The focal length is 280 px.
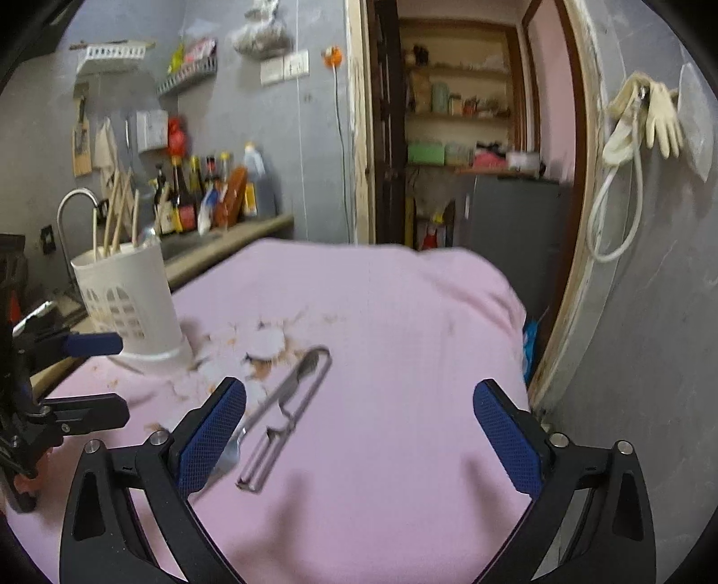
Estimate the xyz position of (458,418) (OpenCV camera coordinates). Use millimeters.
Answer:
(75, 87, 179)

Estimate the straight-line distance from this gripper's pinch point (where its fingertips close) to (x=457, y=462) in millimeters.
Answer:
96

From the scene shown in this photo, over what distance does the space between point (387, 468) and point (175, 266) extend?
0.577 m

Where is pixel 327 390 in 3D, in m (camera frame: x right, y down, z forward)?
(-0.024, 0.074, 0.217)

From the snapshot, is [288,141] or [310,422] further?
[288,141]

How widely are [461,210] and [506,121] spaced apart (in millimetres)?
1047

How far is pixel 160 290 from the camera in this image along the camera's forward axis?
21.4cm

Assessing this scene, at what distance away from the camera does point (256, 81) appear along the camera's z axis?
2.132 ft

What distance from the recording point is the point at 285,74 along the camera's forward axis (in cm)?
61.8

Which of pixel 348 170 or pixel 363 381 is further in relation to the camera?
pixel 348 170

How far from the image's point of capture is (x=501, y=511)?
0.110m

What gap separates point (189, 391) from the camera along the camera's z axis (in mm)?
206

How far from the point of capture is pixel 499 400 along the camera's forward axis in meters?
0.085

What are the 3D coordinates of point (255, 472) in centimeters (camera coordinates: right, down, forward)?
(-6.7, 11.5, 14.9)

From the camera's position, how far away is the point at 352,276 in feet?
1.296

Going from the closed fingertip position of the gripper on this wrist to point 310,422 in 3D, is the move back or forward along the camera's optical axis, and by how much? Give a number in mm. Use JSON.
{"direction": "forward", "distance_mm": 59}

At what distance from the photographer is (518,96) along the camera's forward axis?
1.242 m

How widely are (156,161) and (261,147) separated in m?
0.456

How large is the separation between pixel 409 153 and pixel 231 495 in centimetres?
195.7

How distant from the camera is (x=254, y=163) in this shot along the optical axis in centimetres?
72.3

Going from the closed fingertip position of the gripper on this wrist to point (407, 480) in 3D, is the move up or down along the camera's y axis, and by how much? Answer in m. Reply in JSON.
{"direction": "down", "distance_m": 0.074}

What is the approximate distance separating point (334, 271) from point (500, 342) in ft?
0.844

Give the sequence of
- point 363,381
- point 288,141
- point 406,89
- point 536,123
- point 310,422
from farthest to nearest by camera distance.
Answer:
point 406,89, point 536,123, point 288,141, point 363,381, point 310,422

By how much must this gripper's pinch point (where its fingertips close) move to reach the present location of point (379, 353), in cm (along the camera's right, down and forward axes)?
(2.1, 1.4, 12.6)

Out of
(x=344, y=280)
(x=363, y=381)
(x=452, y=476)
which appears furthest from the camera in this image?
(x=344, y=280)

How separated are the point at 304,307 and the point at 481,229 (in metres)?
0.954

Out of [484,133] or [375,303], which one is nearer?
[375,303]
